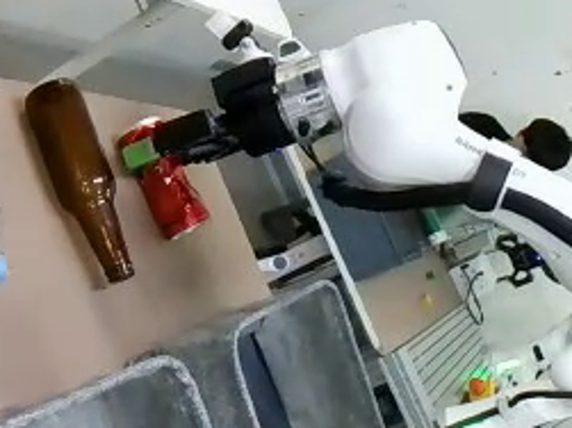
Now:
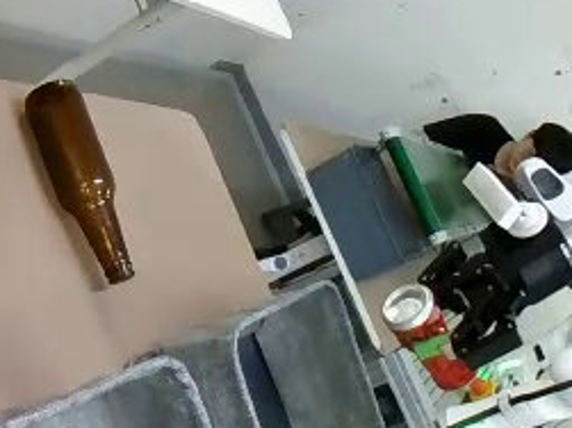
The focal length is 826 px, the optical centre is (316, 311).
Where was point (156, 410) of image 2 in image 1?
[156, 410]
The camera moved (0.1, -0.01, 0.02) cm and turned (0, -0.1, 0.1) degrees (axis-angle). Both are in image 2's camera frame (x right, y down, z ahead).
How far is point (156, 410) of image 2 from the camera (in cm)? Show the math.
In image 1: (156, 410)
Lens distortion: small
Corrected for the turn = (156, 410) rotated by (0, 0.1, -0.1) degrees = (158, 410)
Shift in x = 158 - 156 = 2 px, too small to triangulate
Depth: about 58.1 cm
